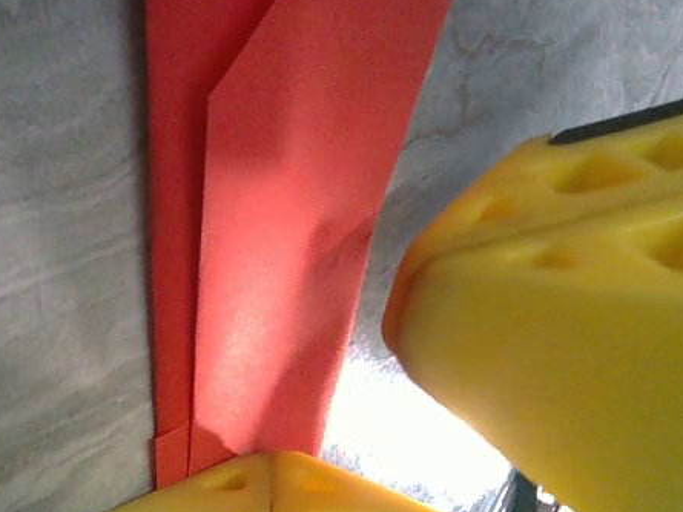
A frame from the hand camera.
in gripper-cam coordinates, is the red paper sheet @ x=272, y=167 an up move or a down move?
up
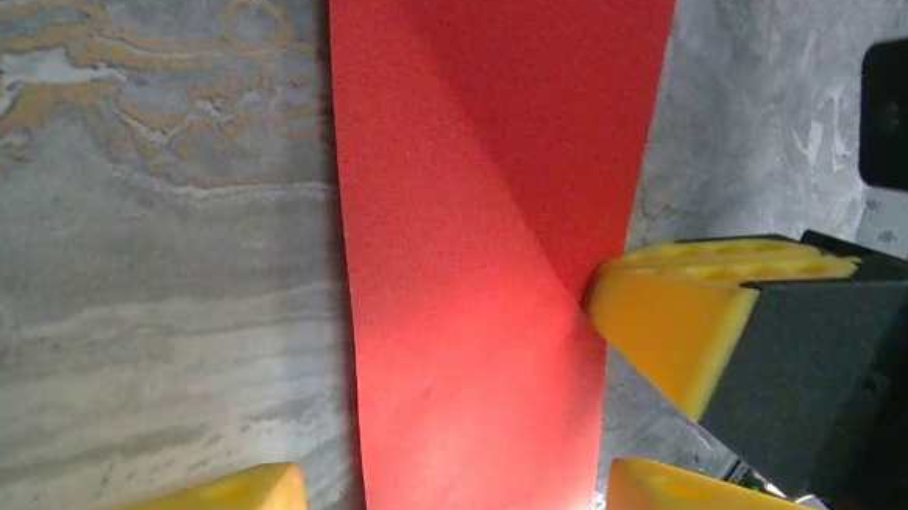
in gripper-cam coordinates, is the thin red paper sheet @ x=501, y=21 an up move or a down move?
up
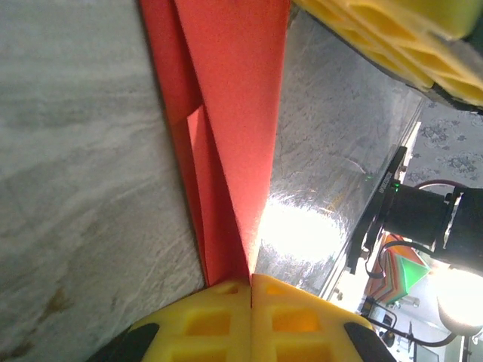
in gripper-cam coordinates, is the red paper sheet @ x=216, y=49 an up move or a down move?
up
